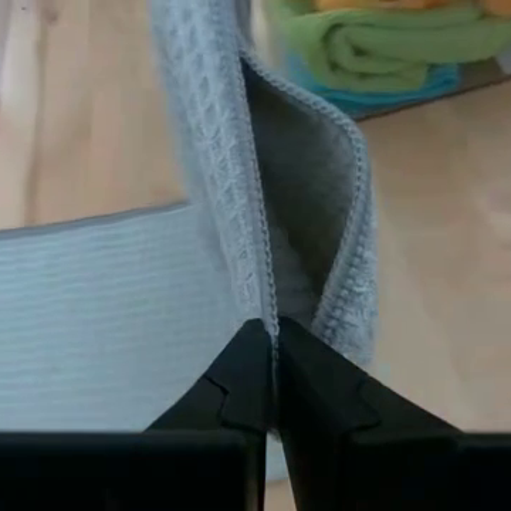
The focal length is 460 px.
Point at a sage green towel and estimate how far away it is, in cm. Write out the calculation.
Location: (366, 48)
Endpoints: (288, 45), (503, 49)
Span in pixels = sqrt((503 - 288)^2 + (49 - 45)^2) = 215 px
Physical span ≈ 12.1 cm
Distance from the camera = focal length * physical span / span in pixels = 460 * 12.1 / 215 = 25.9 cm
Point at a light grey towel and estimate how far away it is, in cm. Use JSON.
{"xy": [104, 303], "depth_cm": 28.8}
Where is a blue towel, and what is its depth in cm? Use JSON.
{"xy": [359, 104], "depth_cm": 28.7}
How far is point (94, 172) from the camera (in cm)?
34.6
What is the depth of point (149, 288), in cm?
28.4
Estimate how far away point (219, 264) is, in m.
0.280
